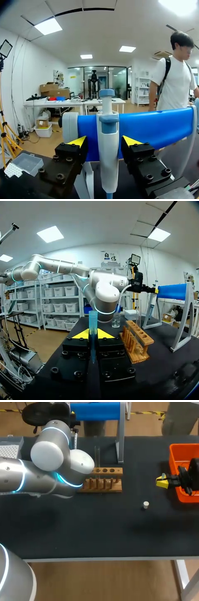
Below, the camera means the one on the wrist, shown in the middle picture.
Input: In this picture, how far from the camera is the surface at 120,318 (feet)? Digits only.
Output: 2.5
Input: In this picture, how far from the camera is the surface at 65,257 (feet)? Digits only.
Output: 8.1
Input: In this picture, how far from the camera is the surface at 86,314 (feet)? Digits only.
Output: 6.6
Input: In this picture, how far from the camera is the surface at 20,305 (feet)? Digits only.
Output: 6.7
Input: In this picture, how far from the camera is the surface at 141,259 (feet)? Digits only.
Output: 8.0
Input: In this picture, how far from the camera is the surface at 107,250 (feet)? Digits only.
Output: 8.0
Input: Please estimate how far the surface at 65,257 lies from the surface at 86,314. Give it in feet. Digits only.
Output: 6.5
Input: What's the distance between the surface at 120,318 and the surface at 41,301 (feet)? Digits only.
Output: 7.2
